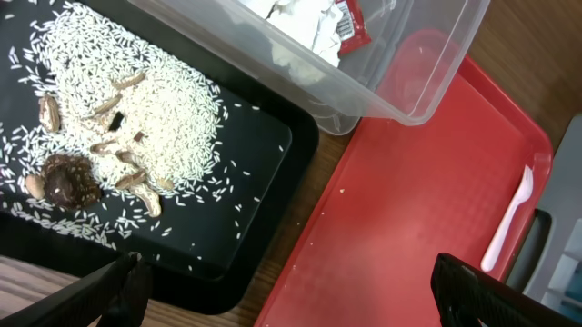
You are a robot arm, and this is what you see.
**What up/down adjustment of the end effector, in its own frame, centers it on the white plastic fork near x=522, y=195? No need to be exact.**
Down by 6 inches

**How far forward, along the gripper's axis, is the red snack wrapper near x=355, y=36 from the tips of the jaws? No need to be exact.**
10 inches

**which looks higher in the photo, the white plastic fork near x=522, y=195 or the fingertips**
The white plastic fork near x=522, y=195

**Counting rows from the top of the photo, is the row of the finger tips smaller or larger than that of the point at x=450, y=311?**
Smaller

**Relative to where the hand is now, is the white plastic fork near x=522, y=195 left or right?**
Right

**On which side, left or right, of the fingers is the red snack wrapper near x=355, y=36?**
Right

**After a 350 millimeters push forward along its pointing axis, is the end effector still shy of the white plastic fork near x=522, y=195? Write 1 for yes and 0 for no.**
0

